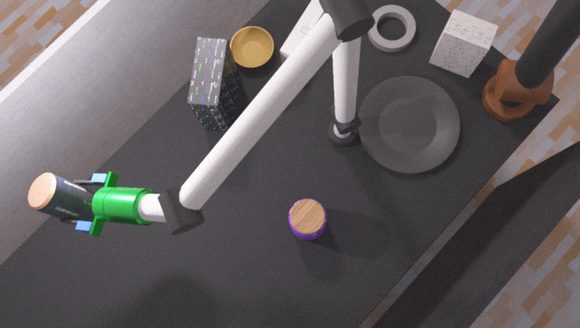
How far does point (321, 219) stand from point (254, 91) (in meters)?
0.39

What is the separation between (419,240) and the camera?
51.70 inches

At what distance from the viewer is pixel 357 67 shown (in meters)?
0.92

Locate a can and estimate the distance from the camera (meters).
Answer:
(61, 198), 0.950 meters

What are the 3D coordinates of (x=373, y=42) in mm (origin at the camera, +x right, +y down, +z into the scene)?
(207, -301, 1408)

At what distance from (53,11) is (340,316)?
182.8cm

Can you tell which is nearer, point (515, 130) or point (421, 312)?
point (515, 130)

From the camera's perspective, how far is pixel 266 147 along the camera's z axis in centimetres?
137.5

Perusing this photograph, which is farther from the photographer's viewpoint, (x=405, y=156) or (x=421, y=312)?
(x=421, y=312)

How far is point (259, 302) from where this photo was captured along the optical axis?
1298mm

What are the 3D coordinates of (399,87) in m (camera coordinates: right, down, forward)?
(0.265, -0.186, 1.380)

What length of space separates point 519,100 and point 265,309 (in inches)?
28.88

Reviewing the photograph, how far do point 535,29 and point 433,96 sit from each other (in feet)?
3.80

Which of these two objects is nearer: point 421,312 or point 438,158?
point 438,158

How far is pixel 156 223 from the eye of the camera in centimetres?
134.6

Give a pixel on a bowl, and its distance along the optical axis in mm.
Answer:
(252, 46), 1428 mm

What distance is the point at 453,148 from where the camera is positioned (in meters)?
1.33

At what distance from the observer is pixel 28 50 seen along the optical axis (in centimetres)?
233.9

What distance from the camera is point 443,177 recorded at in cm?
134.2

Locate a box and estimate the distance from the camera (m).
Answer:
(463, 43), 1.247 m
